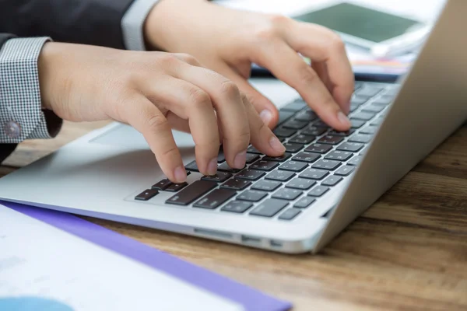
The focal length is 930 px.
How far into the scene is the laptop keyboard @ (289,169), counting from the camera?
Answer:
About 76.0 cm
